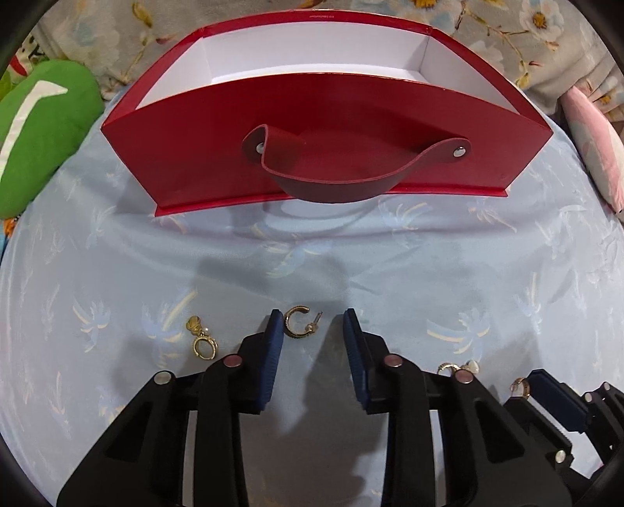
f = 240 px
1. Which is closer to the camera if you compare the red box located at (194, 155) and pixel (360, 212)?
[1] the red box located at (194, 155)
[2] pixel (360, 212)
[1]
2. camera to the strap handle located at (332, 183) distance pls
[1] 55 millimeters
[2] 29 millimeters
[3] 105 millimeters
[3]
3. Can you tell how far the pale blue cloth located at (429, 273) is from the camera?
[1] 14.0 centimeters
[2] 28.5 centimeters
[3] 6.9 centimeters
[1]
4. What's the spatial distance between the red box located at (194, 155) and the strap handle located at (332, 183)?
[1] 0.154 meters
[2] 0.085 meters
[2]
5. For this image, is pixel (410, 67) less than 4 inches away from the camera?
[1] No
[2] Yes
[1]
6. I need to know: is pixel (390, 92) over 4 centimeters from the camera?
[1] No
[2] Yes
[2]
